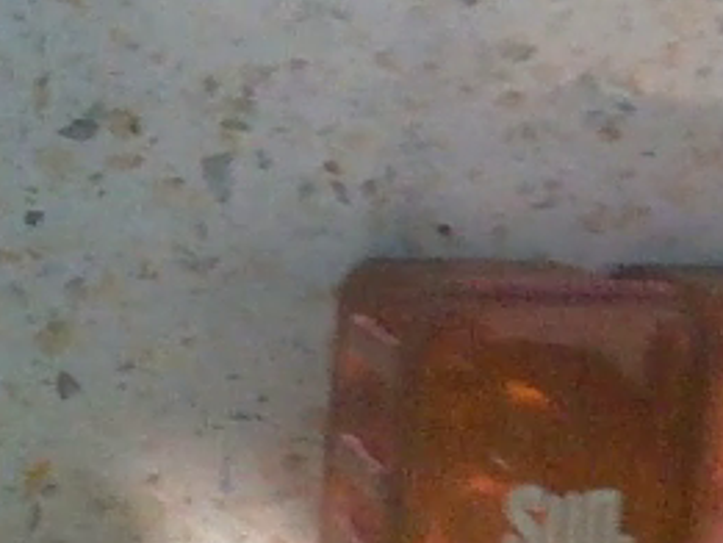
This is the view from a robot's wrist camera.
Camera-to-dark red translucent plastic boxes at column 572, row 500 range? roughly 9.0 centimeters
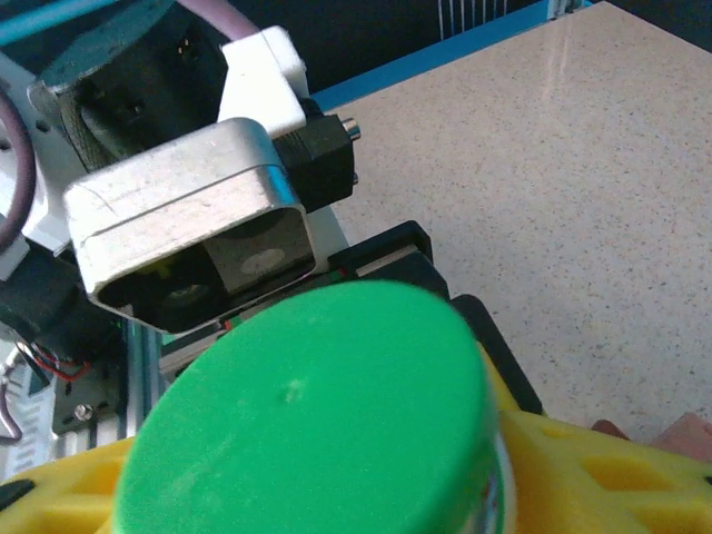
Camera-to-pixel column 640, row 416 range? roughly 31.4 centimeters
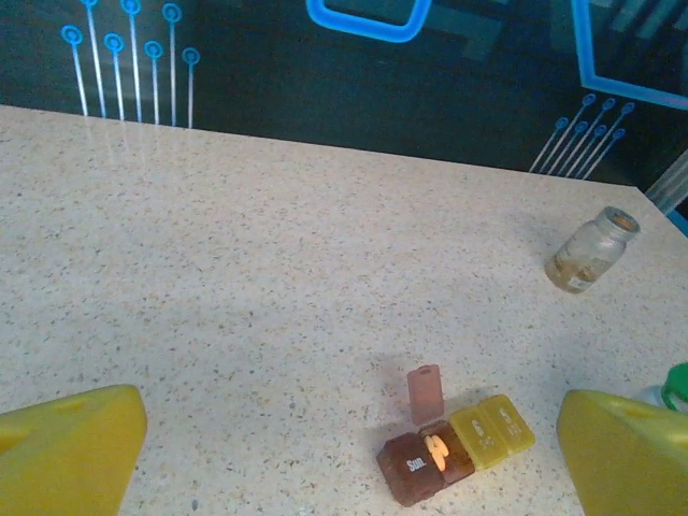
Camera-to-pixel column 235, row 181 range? roughly 45.4 centimeters
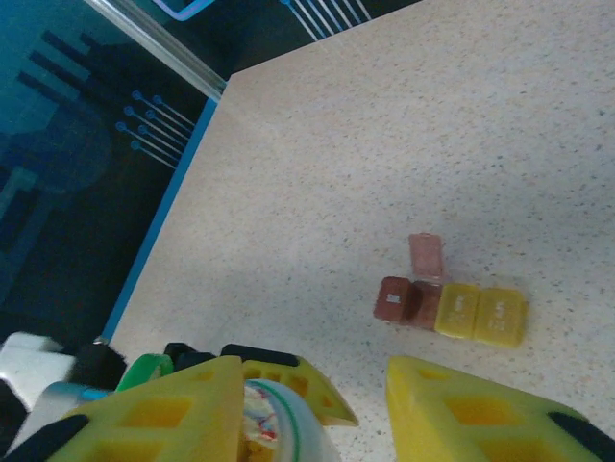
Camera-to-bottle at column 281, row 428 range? roughly 11.1 centimeters
